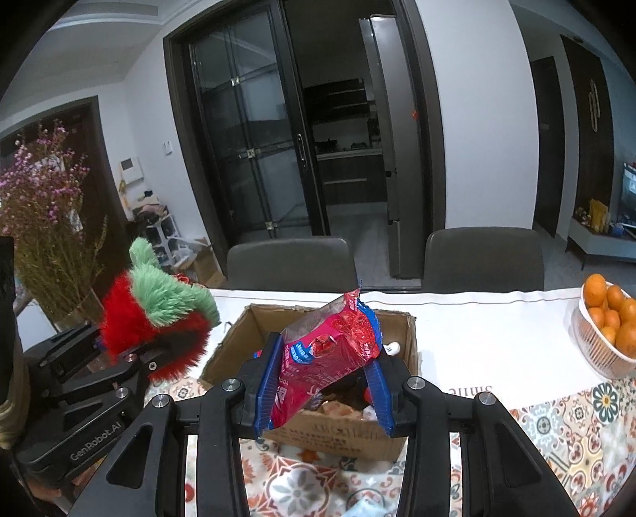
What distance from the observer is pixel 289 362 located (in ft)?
0.330

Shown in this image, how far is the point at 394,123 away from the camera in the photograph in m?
1.168

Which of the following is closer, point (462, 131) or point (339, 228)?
point (462, 131)

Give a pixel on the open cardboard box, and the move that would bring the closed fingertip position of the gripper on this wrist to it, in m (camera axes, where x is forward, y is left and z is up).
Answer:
[366, 443], offset (0.070, -0.044, -0.132)

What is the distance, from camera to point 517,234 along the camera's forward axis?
0.478 metres

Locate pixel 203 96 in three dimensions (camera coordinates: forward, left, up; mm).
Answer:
(1147, 771, 1162)

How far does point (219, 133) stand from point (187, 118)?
0.273 meters

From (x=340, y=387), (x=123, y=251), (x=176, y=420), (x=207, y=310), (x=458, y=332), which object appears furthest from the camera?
(x=123, y=251)

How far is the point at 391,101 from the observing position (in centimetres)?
109.6

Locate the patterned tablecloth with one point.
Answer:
(557,418)

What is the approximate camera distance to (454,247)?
52.1 centimetres

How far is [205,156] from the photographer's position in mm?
1396

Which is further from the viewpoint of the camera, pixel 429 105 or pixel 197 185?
pixel 197 185

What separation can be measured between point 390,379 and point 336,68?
11.433ft

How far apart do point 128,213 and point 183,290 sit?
1.978m

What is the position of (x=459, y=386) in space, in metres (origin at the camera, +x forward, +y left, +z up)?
(0.315, -0.219, -0.179)

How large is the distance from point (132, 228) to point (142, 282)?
1.924 m

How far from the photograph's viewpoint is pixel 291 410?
101mm

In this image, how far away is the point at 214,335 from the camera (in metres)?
0.522
